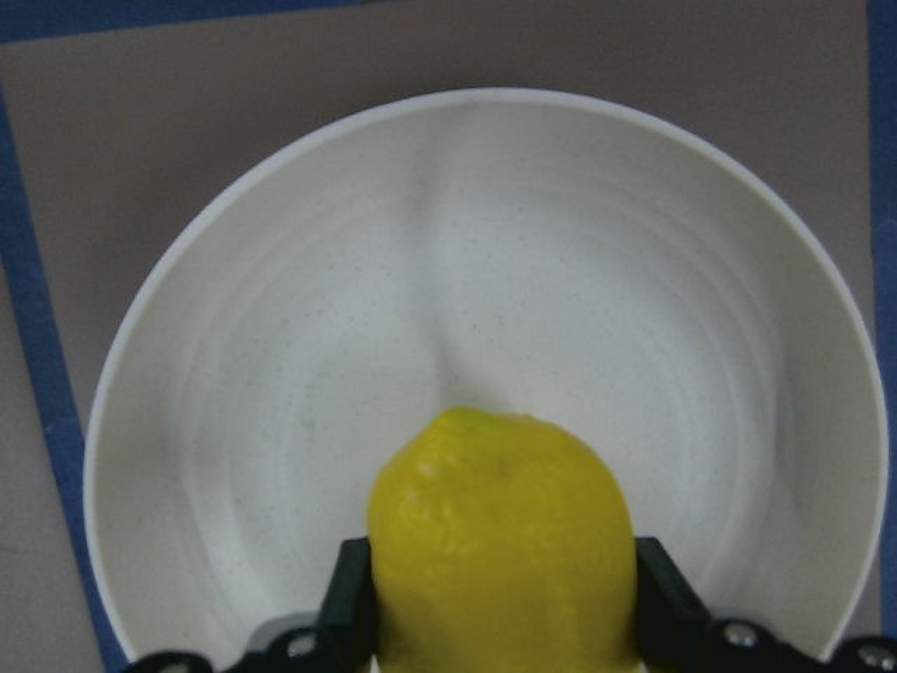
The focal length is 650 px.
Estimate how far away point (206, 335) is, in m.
0.162
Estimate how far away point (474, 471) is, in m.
0.135
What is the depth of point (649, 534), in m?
0.189
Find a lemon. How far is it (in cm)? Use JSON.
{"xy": [502, 546], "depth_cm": 12.7}
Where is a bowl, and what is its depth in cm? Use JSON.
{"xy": [550, 255], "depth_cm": 17.2}
